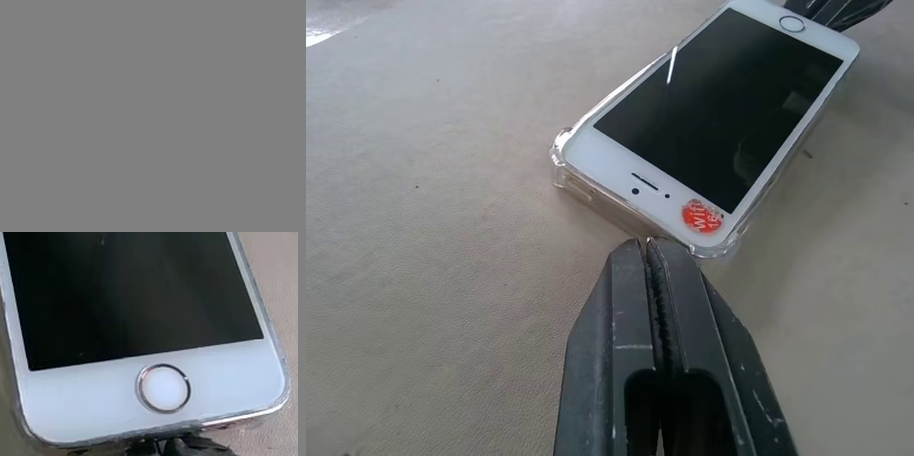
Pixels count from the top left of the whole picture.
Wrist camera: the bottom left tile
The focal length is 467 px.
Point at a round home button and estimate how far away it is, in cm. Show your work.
Position in the image: (163, 388)
Endpoints: (138, 388), (190, 388)
Size in pixels = 190 − 138 = 52 px
Real size ≈ 1.1 cm
Depth = focal length × real size / size in pixels = 467 × 1.1 / 52 = 9.9 cm
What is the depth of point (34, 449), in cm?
8.9
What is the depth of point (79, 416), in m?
0.090
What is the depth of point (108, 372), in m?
0.093
